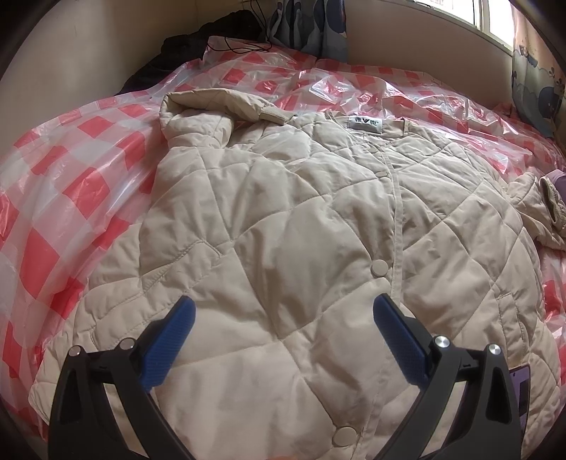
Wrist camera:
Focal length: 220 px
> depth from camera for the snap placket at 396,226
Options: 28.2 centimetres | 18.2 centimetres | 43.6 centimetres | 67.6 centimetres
18.2 centimetres
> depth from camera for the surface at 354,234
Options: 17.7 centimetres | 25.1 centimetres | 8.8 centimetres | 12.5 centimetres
17.7 centimetres
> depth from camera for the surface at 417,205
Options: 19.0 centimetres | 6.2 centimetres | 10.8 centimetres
19.0 centimetres
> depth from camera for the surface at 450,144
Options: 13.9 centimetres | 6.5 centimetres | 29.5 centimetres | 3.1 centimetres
29.5 centimetres
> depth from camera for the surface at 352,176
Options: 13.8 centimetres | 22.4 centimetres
22.4 centimetres
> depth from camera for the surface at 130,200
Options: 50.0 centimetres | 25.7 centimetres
25.7 centimetres
